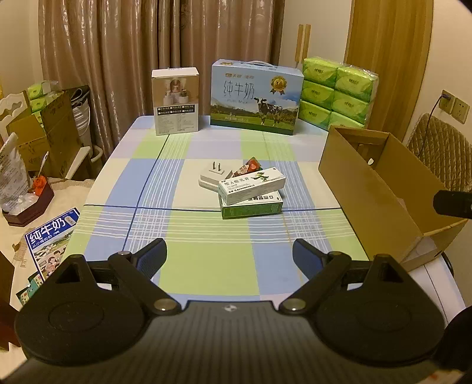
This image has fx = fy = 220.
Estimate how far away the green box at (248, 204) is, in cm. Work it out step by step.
Real size ~ 11.6 cm
Opposite edges: (220, 207), (282, 202)
Size in the image = sqrt((282 - 220)**2 + (207 - 202)**2) = 62 px
Depth = focal length * real size / size in the image = 220 * 11.6 / 62 = 41.2 cm
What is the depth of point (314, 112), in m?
0.731
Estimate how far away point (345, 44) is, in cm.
60.0
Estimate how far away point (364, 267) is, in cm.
8.0
